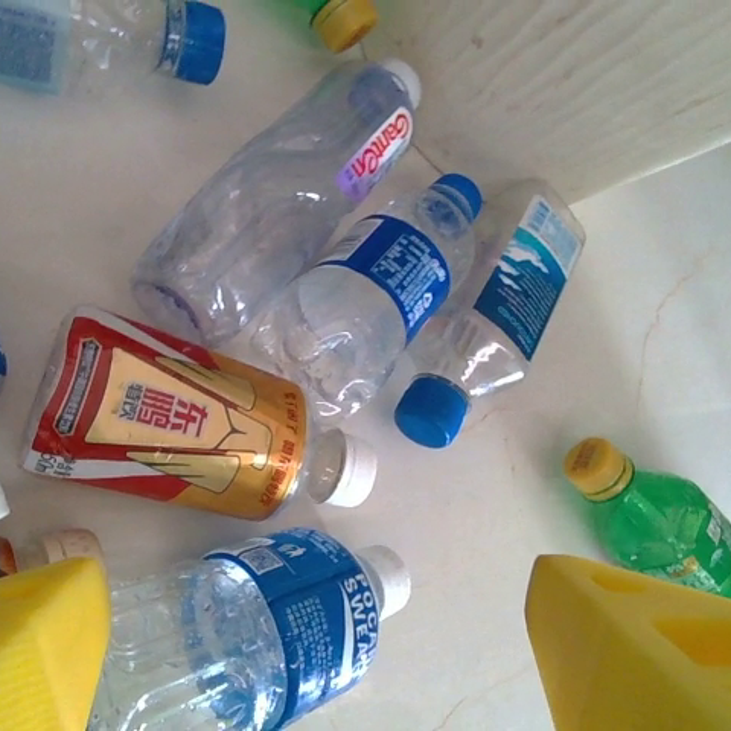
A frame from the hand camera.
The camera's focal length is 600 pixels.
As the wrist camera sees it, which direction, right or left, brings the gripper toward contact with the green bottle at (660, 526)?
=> right
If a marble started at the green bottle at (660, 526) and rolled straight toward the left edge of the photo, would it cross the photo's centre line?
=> yes
